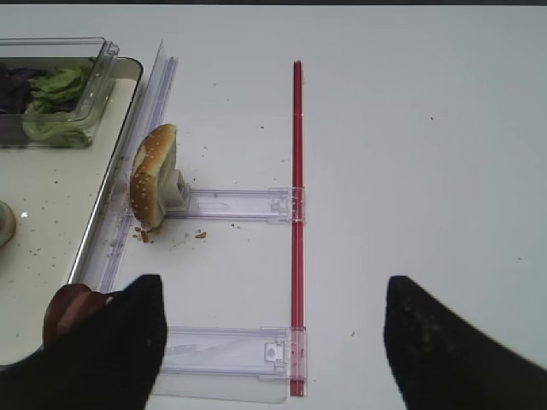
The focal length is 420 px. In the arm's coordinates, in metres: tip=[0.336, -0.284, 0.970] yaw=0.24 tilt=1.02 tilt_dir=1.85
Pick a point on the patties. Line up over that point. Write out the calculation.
Patties: pixel (73, 307)
Going straight down, the gripper lands: below the image
Gap right in the image ≈ -0.147 m
Gap up in the image ≈ 0.064 m
Image right, in the arm's axes = (cos(yaw), sin(yaw)) = (cos(0.24), sin(0.24)) = (0.971, 0.238)
Image up, in the arm's axes = (-sin(yaw), cos(yaw)) = (-0.238, 0.971)
Move = gap right * image right + gap up * image up = -0.147 * (0.971, 0.238) + 0.064 * (-0.238, 0.971) = (-0.158, 0.027) m
Target = tip + move = (0.336, -0.284) + (-0.158, 0.027) = (0.178, -0.257) m
Length of the move = sqrt((-0.158)^2 + 0.027^2) = 0.160 m
Lined up already (within 0.02 m)? 0.160 >= 0.02, so no
